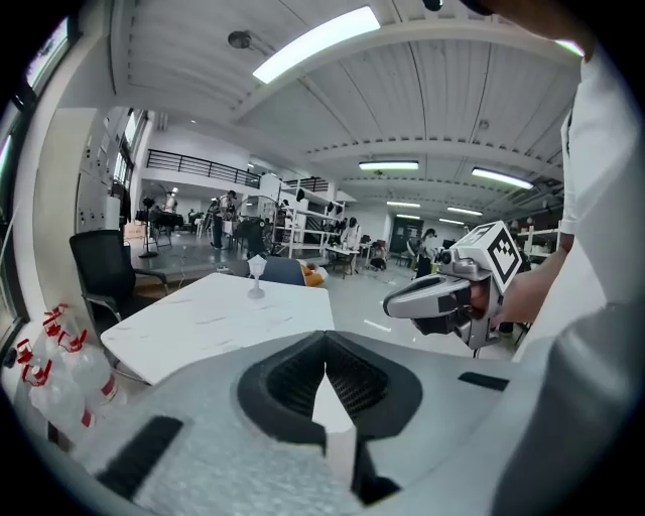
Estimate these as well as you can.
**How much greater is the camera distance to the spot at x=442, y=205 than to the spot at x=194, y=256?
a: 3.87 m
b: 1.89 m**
b

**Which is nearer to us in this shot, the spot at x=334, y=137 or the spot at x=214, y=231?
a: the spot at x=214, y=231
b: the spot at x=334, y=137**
b

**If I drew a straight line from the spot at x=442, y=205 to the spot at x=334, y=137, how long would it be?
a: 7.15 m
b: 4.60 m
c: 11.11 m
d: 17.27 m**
b

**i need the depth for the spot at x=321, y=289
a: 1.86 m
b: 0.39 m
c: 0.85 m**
c

